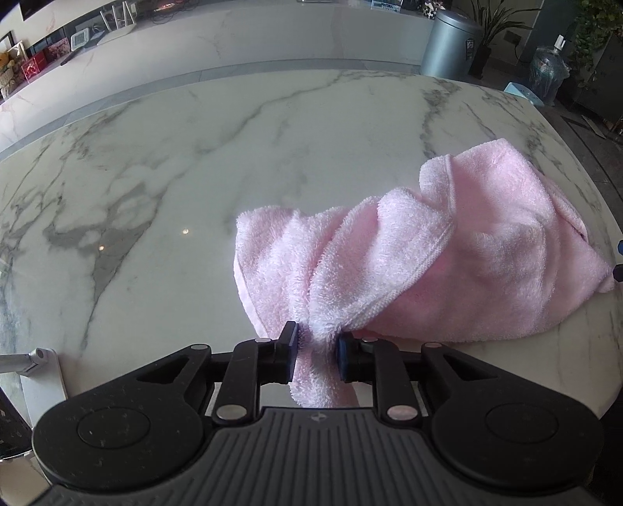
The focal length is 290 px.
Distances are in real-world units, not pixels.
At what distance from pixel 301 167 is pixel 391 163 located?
9.3 centimetres

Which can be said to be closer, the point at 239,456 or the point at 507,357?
the point at 239,456

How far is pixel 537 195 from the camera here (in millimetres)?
196

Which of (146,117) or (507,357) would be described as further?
(146,117)

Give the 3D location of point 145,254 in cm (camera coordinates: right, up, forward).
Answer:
(-14.4, 0.4, 21.6)

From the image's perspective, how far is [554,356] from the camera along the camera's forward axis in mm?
196

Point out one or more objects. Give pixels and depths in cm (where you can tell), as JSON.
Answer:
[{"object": "white marble table", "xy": [155, 175], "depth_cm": 25.7}, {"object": "pink towel", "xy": [447, 249]}, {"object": "long white counter", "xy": [233, 35], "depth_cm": 94.4}, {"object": "grey round bin", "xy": [451, 42], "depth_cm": 91.2}]

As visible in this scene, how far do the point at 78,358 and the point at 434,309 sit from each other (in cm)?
27.3

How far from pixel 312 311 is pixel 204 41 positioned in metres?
1.34

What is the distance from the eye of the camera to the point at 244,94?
12.92 inches

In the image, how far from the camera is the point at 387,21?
38.83 inches

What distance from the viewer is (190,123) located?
0.30 meters

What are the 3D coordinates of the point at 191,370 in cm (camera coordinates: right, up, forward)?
(-3.7, -3.3, 7.7)

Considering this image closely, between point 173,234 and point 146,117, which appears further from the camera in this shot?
point 146,117

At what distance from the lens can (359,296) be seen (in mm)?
144

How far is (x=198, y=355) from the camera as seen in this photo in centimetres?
8.7

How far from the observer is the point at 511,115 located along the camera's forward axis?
383 millimetres

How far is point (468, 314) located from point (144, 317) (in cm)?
23.4
